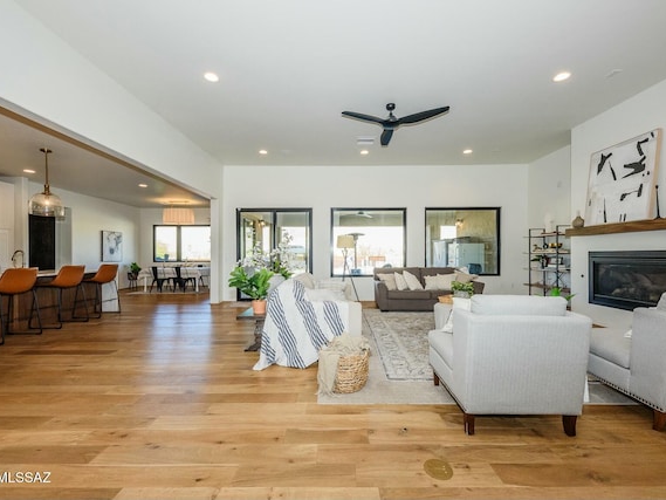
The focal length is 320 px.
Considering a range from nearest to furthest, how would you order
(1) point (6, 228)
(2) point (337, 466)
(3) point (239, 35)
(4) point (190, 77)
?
(2) point (337, 466), (3) point (239, 35), (4) point (190, 77), (1) point (6, 228)

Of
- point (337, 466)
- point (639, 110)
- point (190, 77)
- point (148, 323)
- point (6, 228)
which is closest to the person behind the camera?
point (337, 466)

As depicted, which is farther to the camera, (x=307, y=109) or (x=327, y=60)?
(x=307, y=109)

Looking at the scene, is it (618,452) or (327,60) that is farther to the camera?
(327,60)

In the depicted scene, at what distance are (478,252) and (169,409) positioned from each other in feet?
22.7

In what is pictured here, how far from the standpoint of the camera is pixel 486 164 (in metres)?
7.33

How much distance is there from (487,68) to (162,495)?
4.36m

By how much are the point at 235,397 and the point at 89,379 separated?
4.83ft

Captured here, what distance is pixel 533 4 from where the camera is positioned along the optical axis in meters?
2.51

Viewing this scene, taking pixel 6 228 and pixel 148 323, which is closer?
pixel 148 323

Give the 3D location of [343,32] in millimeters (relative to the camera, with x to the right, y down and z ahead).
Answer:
(88, -1889, 2797)

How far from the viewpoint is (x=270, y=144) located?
5748 millimetres

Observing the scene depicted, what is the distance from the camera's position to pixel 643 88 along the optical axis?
4.00m

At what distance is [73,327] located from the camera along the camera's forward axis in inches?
191

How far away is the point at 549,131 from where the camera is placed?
17.6 feet

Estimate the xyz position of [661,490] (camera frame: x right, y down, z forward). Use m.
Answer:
(1.64, 1.20, 1.66)

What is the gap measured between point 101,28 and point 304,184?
4.85 meters

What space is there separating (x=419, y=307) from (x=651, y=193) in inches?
137

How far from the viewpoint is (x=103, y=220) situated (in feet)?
30.9

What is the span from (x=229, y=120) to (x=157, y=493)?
14.4ft

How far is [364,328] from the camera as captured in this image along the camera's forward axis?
4.84 m

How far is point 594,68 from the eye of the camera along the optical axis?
3.49 metres

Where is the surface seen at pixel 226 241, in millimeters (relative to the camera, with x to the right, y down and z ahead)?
(-2430, -188, 7250)
